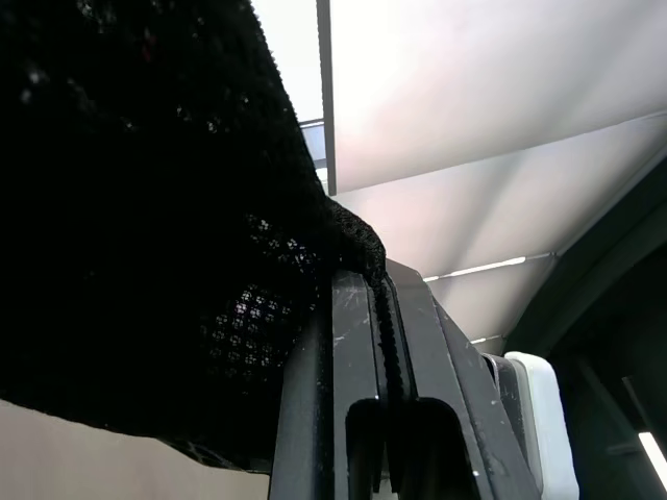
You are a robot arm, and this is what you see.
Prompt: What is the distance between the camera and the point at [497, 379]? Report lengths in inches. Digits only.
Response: 4.6

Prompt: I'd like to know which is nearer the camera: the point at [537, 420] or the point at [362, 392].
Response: point at [362, 392]

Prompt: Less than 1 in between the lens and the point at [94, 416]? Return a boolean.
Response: False

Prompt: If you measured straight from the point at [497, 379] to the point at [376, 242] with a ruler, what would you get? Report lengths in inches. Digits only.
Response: 2.3

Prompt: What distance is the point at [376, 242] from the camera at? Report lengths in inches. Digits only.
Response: 3.6

